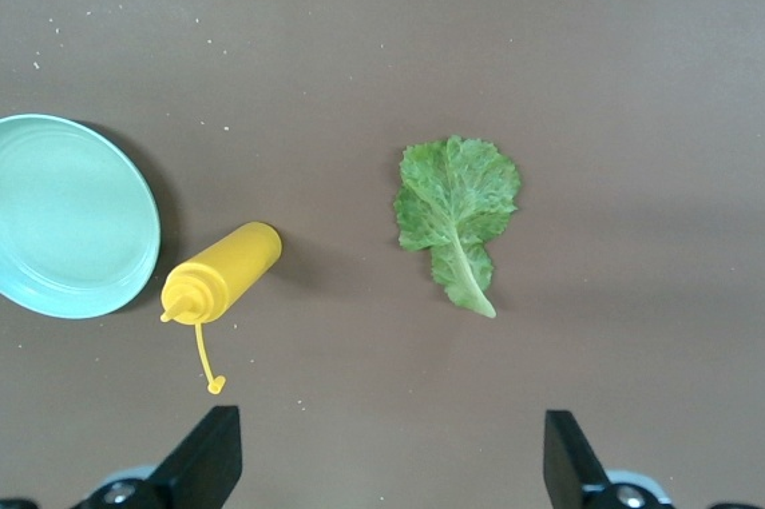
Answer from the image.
Operator: Someone wants to drag the yellow squeeze bottle to the green lettuce leaf. Do they drag it right or left in the picture?
(A) right
(B) left
Robot: (A) right
Operator: In this photo, which way must the yellow squeeze bottle travel vertically to reach the green lettuce leaf: up or down?
(A) up
(B) down
Robot: (A) up
Operator: Does a forward move of 9 cm take the gripper's fingertips past the yellow squeeze bottle?
(A) No
(B) Yes
Robot: (A) No
